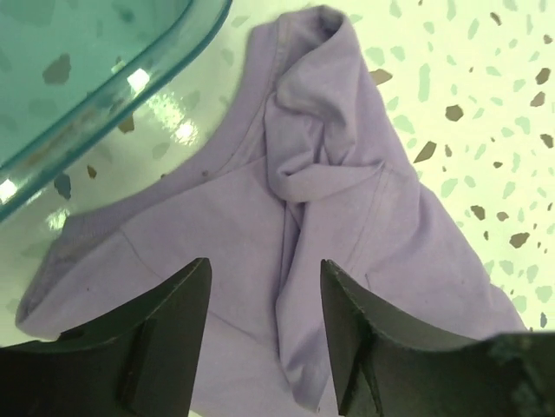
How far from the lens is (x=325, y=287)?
0.134 meters

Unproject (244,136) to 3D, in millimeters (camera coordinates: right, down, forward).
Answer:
(-26, -51, 231)

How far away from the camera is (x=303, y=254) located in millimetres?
232

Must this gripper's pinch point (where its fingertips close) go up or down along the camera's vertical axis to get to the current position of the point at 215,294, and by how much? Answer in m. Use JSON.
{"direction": "down", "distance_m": 0.032}

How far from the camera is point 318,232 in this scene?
0.235 meters

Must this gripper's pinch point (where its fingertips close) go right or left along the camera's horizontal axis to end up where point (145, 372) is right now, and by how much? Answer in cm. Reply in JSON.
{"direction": "left", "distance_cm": 2.3}

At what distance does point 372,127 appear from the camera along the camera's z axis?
240mm

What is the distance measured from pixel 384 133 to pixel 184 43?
0.153 m

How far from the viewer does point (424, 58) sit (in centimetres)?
27.6

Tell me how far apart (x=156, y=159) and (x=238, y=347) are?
14.2cm

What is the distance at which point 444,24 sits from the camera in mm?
280

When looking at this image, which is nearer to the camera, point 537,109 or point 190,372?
point 190,372

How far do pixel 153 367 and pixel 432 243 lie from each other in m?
0.254

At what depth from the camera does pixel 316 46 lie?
231mm

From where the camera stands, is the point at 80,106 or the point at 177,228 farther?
the point at 177,228

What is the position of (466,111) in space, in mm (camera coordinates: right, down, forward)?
(161, -87, 293)

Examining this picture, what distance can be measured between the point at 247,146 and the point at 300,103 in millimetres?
46

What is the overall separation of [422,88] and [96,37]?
24.1cm

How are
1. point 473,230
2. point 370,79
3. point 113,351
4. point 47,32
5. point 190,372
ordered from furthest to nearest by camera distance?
point 473,230 → point 370,79 → point 47,32 → point 190,372 → point 113,351

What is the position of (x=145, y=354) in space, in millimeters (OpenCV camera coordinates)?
(-32, 33, 77)

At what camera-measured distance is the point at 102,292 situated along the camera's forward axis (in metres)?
0.199

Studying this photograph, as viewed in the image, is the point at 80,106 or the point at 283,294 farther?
the point at 283,294

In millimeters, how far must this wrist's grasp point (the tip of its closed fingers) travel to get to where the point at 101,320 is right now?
75

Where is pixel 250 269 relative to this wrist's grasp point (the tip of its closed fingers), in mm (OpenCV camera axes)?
(-15, 17, 93)

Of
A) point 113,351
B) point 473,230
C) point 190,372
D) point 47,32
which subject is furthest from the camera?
point 473,230

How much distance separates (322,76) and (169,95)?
0.326ft

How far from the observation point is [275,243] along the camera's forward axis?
0.246 meters
